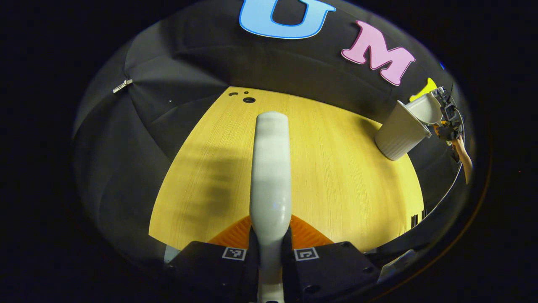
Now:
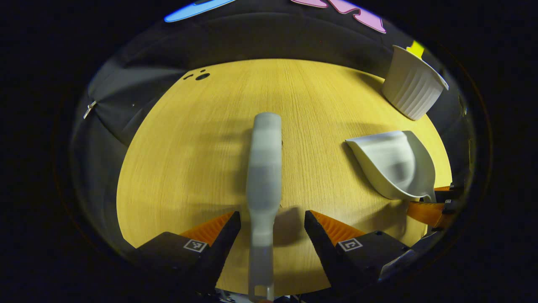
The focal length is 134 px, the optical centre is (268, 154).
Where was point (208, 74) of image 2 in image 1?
[253, 99]
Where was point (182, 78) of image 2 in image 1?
[227, 93]
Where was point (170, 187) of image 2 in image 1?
[248, 192]
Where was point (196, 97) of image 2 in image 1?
[255, 122]
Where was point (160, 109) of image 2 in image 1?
[214, 120]
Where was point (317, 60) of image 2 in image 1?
[337, 107]
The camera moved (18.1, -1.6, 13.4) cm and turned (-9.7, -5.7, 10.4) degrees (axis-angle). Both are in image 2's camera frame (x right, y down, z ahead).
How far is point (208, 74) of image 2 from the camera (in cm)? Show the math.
In image 1: (253, 99)
Lens distortion: too large to triangulate
Estimated depth ≈ 41.4 cm
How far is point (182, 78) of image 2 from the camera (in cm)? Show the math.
In image 1: (227, 93)
Lens distortion: too large to triangulate
Estimated depth ≈ 43.7 cm
